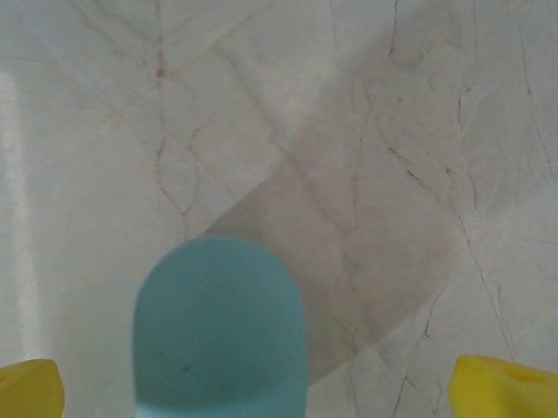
For alignment with the charging case @ (x=220, y=354), how should the TCP move across and up or down in its own frame? Report lengths in cm.
0.8 centimeters to the left / 0.5 centimeters up
